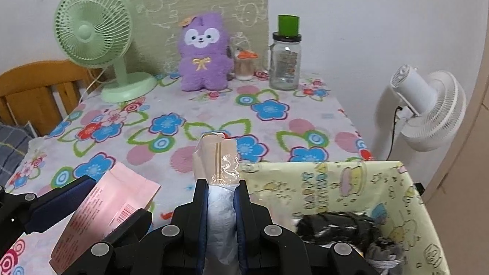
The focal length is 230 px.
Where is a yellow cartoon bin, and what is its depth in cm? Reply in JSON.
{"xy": [381, 190], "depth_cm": 20.9}
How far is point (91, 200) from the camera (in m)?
0.12
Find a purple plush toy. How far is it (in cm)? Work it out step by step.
Location: (204, 66)
Edges: (179, 52), (226, 51)
Apparent size = √((226 − 179)² + (52 − 51)²) = 47 px
Actual size ≈ 12.2 cm
Depth = focal length × actual size / apparent size = 230 × 12.2 / 47 = 59.7 cm
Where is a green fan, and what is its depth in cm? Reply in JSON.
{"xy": [92, 18], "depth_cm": 39.4}
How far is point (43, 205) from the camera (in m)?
0.09
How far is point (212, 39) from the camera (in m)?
0.55
